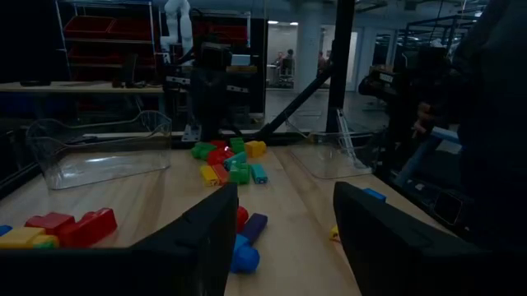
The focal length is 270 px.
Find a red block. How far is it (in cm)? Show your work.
Location: (85, 233)
Edge pixels: (81, 219), (95, 242)
Size in the image = √((95 - 81)² + (242 - 219)²) = 27 px
Physical size ≈ 3.7 cm
Distance = focal length · physical size / size in the image = 270 · 3.7 / 27 = 37.0 cm
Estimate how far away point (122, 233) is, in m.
0.38
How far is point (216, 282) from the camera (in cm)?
7.7
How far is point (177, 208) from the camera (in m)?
0.45
